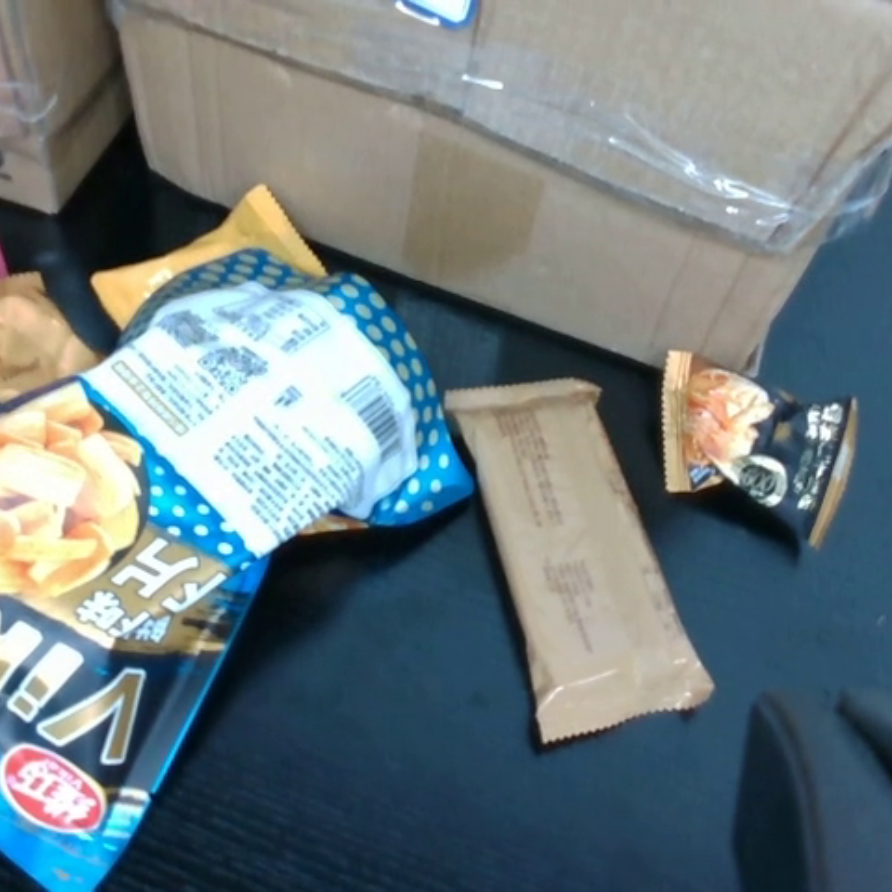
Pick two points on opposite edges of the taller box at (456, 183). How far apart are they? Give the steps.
True size ≈ 29.7 cm
Opposite edges: (177, 183), (885, 183)
Apparent size = 885 − 177 = 708 px
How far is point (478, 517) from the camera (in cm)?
43.8
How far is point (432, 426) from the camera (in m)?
0.433
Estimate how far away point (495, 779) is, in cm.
38.1
